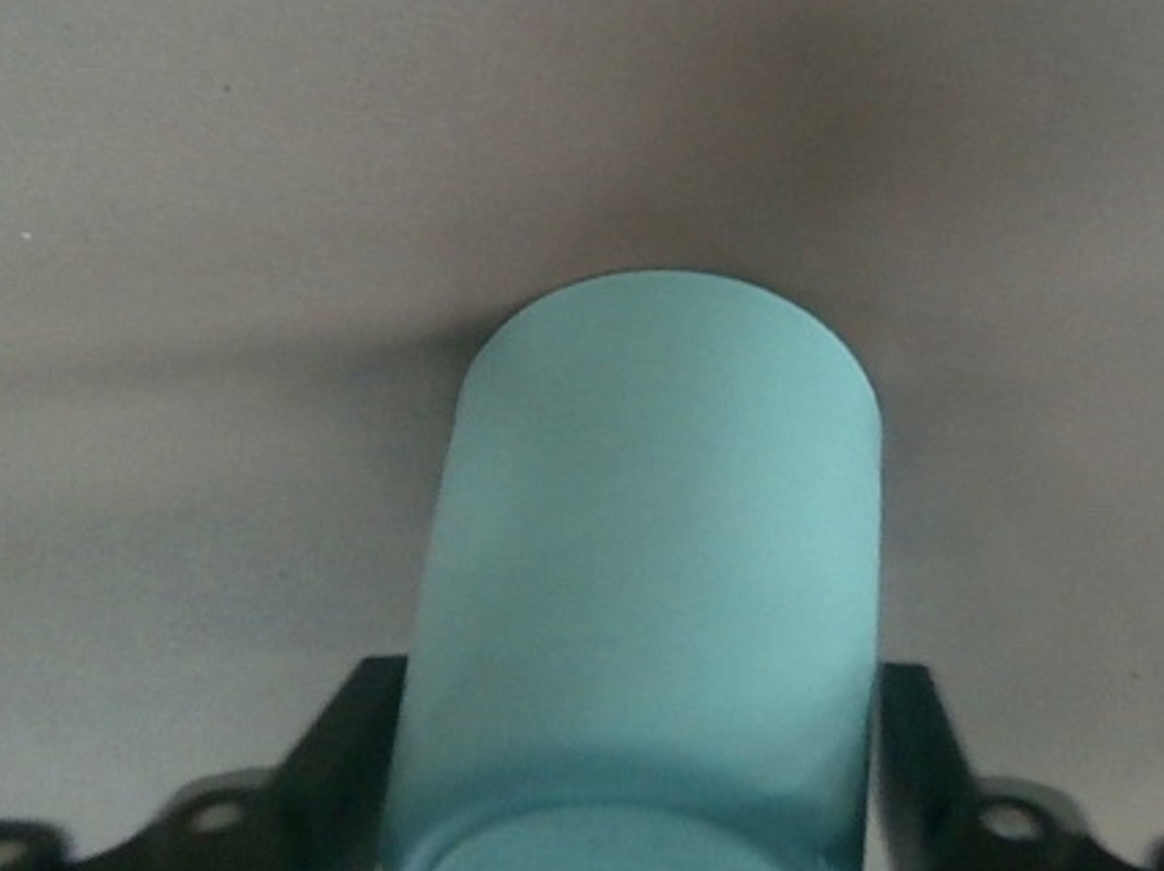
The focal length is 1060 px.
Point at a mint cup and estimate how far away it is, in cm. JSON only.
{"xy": [627, 784], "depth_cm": 11.0}
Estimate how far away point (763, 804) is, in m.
0.11
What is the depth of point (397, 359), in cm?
18.0
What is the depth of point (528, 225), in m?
0.17
